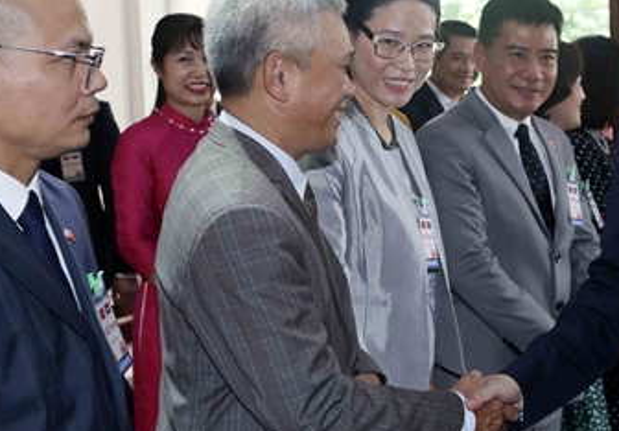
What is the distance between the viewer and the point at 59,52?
1.47m

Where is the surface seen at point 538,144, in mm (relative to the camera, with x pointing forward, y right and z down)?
(3068, 623, -193)

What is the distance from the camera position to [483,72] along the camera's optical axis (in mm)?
3024

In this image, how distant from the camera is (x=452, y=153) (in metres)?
2.87

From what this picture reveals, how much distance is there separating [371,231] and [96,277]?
92 cm

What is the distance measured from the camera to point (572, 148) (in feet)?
10.9

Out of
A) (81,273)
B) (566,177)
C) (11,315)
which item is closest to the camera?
(11,315)

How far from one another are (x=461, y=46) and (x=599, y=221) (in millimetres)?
1951

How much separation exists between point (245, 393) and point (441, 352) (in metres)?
1.19

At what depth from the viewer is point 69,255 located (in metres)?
1.56

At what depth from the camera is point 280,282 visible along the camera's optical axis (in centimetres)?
162

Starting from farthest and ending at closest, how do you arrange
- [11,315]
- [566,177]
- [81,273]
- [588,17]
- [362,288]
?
[588,17]
[566,177]
[362,288]
[81,273]
[11,315]

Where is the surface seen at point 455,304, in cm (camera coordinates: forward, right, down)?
(286, 37, 23)

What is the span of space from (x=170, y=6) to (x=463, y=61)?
198 inches

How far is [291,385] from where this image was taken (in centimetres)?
162

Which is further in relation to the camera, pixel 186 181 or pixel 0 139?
pixel 186 181

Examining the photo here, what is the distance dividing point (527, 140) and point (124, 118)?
22.1 feet

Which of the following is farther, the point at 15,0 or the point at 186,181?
the point at 186,181

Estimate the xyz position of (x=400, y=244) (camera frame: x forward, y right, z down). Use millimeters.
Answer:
(2498, 200, 63)

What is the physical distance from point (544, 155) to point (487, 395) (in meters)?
1.05

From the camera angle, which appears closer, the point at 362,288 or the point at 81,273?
the point at 81,273

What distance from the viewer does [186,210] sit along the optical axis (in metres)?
1.70

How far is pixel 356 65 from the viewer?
2.64m
